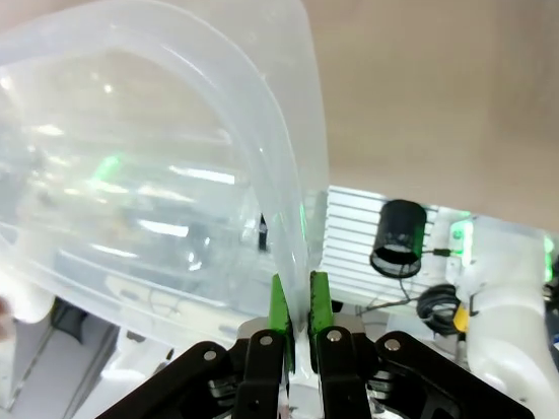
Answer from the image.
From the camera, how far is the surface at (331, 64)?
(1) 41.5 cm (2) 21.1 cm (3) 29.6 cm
3
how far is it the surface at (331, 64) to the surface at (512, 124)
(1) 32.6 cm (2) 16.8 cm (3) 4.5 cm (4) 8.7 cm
2
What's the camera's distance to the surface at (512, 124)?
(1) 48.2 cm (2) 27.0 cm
2
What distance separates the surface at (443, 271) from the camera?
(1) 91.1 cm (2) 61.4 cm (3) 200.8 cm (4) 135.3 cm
2
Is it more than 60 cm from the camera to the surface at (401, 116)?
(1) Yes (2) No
2
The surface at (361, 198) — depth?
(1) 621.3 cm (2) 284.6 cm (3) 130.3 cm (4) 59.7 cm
4
